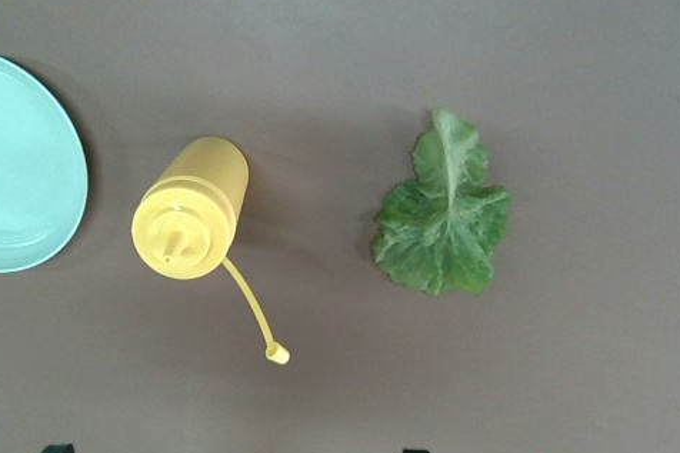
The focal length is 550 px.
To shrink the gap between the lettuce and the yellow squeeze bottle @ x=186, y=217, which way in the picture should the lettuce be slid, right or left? left
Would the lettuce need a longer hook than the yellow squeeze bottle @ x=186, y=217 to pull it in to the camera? yes
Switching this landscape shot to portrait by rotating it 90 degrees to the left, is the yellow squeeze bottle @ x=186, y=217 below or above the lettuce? below
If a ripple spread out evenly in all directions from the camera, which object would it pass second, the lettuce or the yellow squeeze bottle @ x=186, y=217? the lettuce
